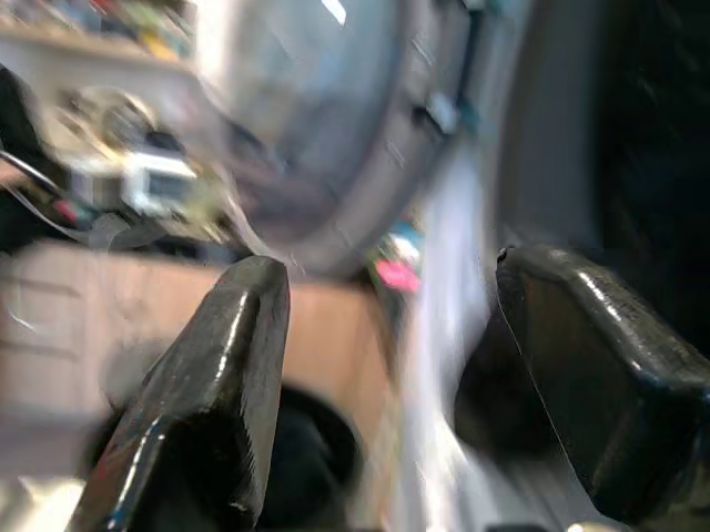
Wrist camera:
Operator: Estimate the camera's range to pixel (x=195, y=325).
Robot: About 6.8cm from the camera.
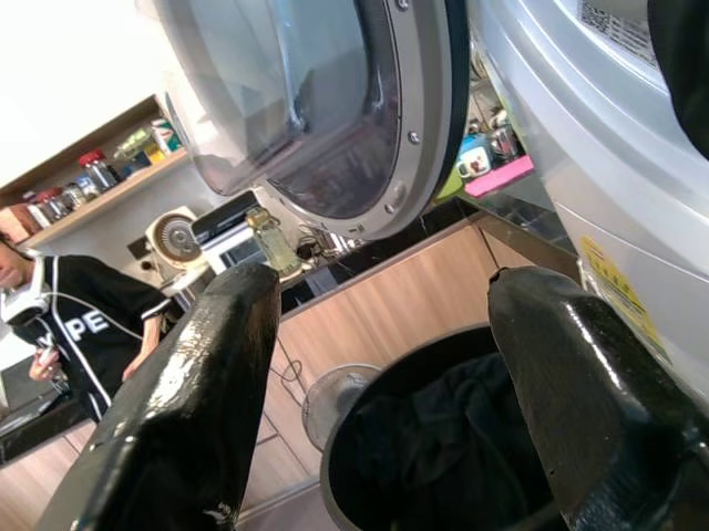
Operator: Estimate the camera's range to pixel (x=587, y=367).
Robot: About 6.5cm from the camera.
